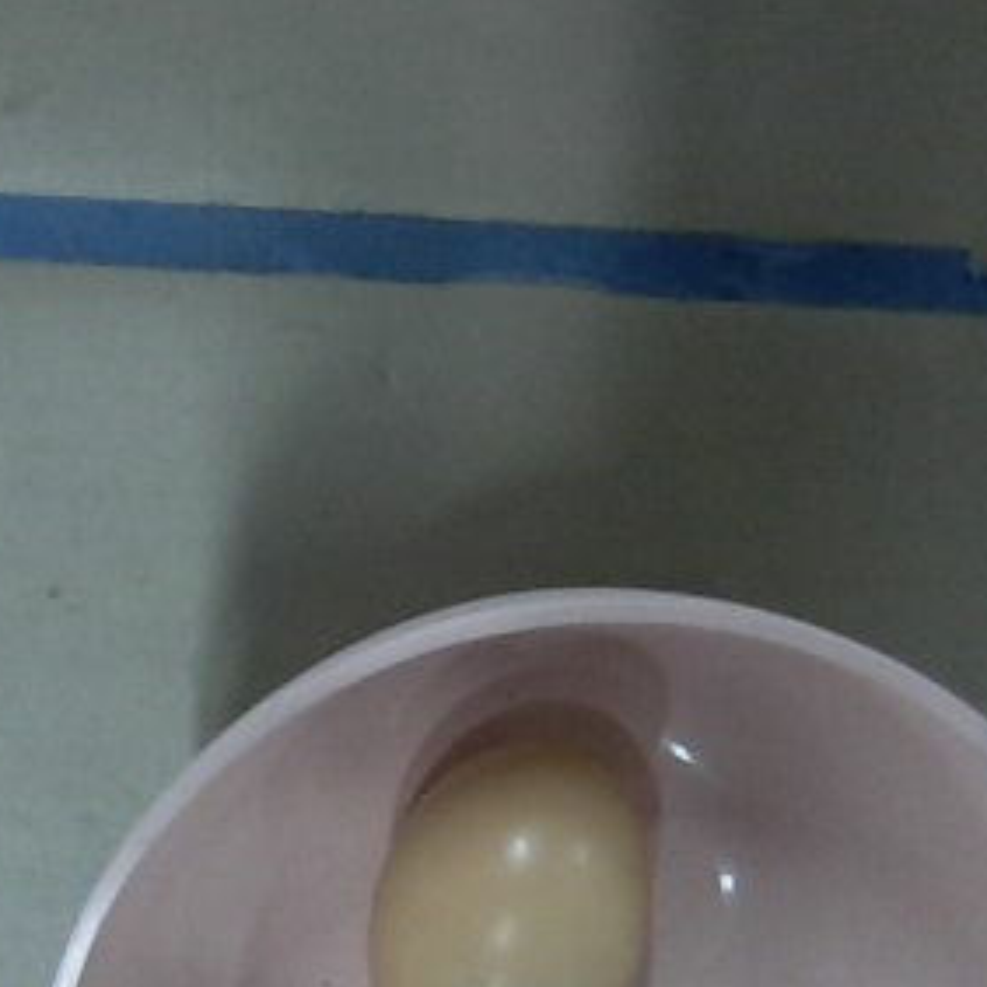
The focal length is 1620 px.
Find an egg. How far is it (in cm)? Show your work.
Pixel: (516, 880)
Edge pixels: (372, 922), (645, 922)
Span in the image = 645 − 372 = 273 px
True span ≈ 4.3 cm
Depth = focal length × true span ÷ span in the image = 1620 × 4.3 ÷ 273 = 25.5 cm
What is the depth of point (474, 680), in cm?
25.9
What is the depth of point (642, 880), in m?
0.254
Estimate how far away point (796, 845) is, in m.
0.267
